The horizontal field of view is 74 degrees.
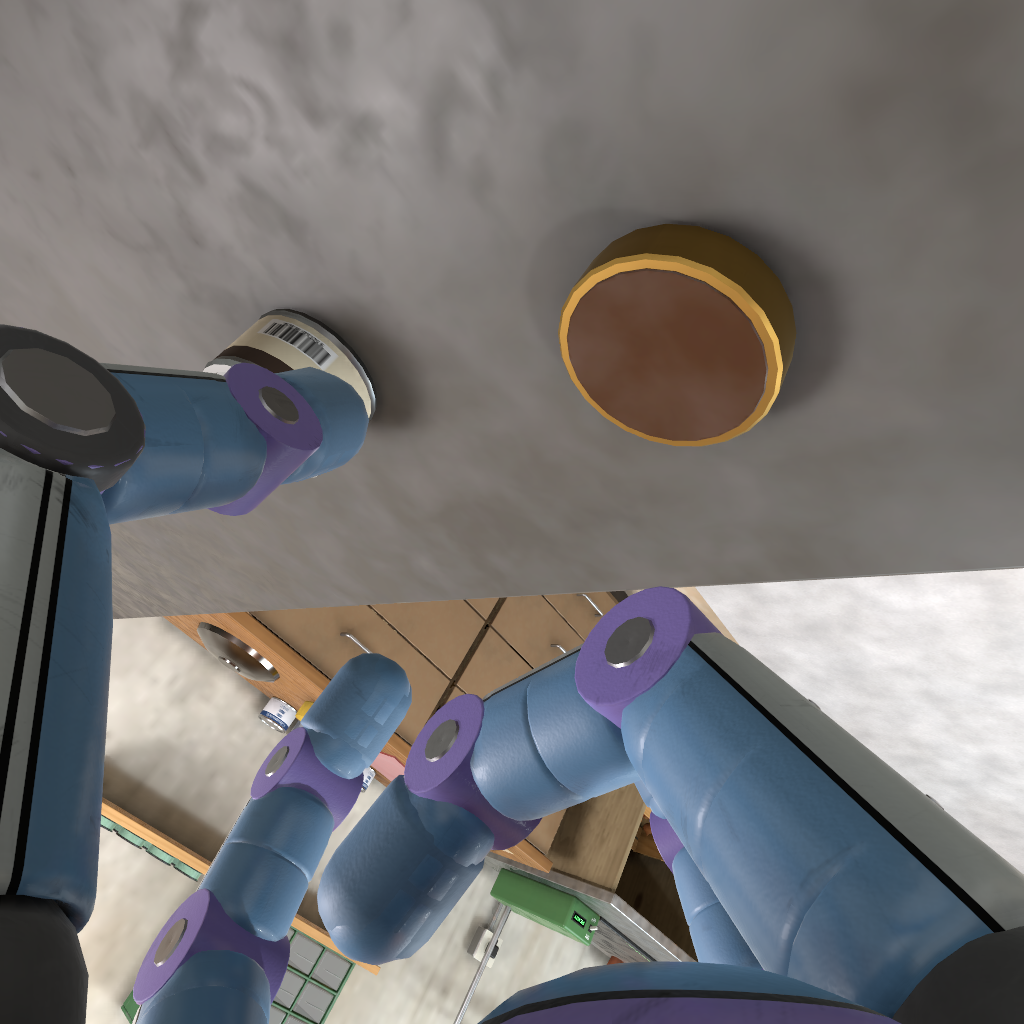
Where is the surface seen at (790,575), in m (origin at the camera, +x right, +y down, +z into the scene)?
(0.124, 0.028, 0.304)

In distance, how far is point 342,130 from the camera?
0.240 metres

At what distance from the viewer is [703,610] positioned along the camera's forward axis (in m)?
2.166

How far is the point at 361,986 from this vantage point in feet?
6.231

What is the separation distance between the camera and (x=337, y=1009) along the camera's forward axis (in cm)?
184.7

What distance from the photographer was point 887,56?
15.6 cm

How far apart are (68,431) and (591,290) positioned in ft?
0.555

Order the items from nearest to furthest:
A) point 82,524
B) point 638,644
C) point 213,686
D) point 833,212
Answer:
point 82,524 < point 638,644 < point 833,212 < point 213,686

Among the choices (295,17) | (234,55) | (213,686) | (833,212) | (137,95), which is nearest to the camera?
(833,212)

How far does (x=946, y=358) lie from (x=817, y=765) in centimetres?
18.1

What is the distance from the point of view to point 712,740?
76 millimetres

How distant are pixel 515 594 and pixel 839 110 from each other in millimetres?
323

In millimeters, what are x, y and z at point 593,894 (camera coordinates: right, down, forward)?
(215, 1008, 1797)

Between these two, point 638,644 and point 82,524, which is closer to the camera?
point 82,524

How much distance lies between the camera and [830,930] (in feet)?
0.179

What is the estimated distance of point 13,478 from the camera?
6.8 cm

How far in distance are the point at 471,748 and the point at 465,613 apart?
1.681 metres

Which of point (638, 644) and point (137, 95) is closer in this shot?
point (638, 644)

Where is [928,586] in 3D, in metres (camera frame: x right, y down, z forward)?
(1.002, 0.179, 1.641)

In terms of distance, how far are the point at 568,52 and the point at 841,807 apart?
198 millimetres

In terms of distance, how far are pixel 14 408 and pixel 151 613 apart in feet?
3.710

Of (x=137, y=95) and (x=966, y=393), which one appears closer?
(x=966, y=393)

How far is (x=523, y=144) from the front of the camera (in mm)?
213
